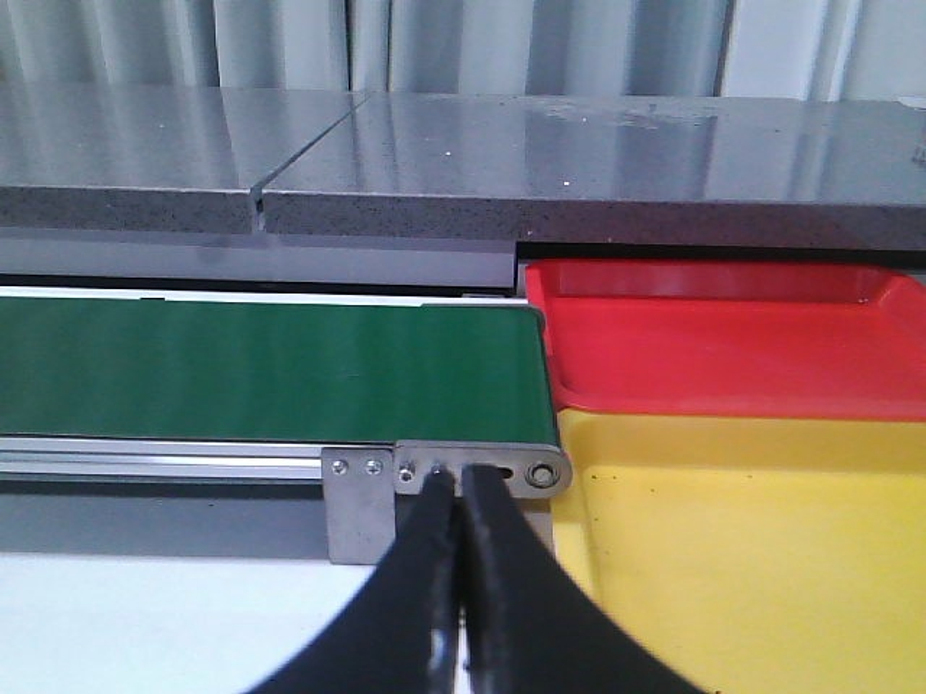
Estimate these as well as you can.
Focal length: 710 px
Aiming the tool tip at the yellow tray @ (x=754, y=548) without moving forward requires 14.4 centimetres right and 15.8 centimetres down.
The distance between the lens and the yellow tray is 36.0 centimetres.
